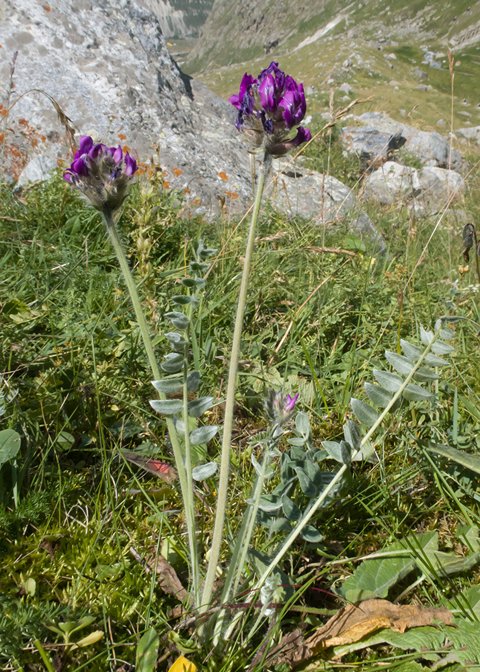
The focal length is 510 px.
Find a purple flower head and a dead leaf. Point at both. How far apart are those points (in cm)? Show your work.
Purple flower head: at (271, 110), depth ≈ 16.6 cm
Dead leaf: at (356, 627), depth ≈ 18.0 cm
Offset in the image plane ≈ 18.0 cm
Depth offset = 18.0 − 16.6 = 1.4 cm
Distance = √(offset in the image plane² + depth offset²) = √(18.0² + 1.4²) = 18.1 cm
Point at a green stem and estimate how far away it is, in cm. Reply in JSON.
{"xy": [231, 397], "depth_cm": 16.5}
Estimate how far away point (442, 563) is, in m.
0.202
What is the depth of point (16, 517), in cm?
19.9
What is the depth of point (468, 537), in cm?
21.5
